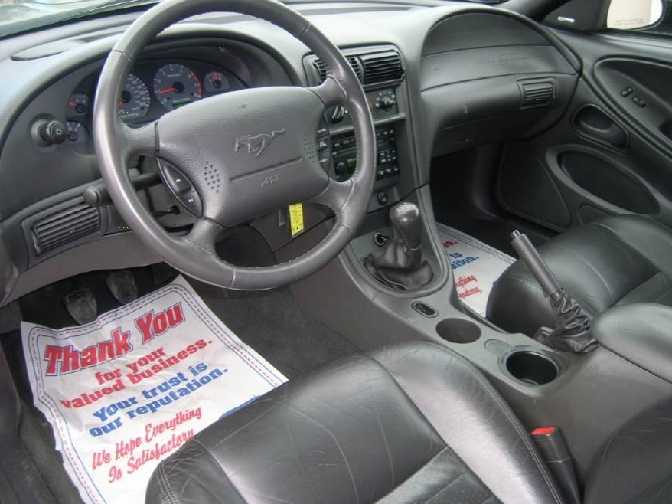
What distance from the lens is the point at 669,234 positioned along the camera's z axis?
5.88ft

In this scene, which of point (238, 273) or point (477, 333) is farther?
point (477, 333)

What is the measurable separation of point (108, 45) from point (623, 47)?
1.71 m

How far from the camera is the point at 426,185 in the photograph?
1924 mm

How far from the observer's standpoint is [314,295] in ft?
6.51

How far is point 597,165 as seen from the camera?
229 cm

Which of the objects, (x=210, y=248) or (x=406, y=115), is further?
(x=406, y=115)

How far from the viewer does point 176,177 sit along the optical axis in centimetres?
113

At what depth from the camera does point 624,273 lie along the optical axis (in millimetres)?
1635

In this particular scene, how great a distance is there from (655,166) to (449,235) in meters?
0.81

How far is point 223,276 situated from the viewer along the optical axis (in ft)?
3.54

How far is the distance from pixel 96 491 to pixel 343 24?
1.36 meters

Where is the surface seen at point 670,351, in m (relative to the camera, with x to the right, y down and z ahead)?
(0.52, 0.15, 0.98)

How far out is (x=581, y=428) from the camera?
3.71 ft

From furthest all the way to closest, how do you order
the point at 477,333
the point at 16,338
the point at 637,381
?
1. the point at 16,338
2. the point at 477,333
3. the point at 637,381

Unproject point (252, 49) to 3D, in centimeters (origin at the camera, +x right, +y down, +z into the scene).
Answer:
(-19, -46, 149)

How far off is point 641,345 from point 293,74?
95 centimetres

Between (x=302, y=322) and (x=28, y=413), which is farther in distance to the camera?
(x=302, y=322)

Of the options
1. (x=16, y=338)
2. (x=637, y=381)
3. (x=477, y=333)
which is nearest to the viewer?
(x=637, y=381)

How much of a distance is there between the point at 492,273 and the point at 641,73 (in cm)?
84

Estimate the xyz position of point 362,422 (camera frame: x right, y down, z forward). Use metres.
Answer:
(0.04, 0.28, 1.06)

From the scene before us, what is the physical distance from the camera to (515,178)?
101 inches

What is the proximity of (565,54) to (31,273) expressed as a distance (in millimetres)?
1878
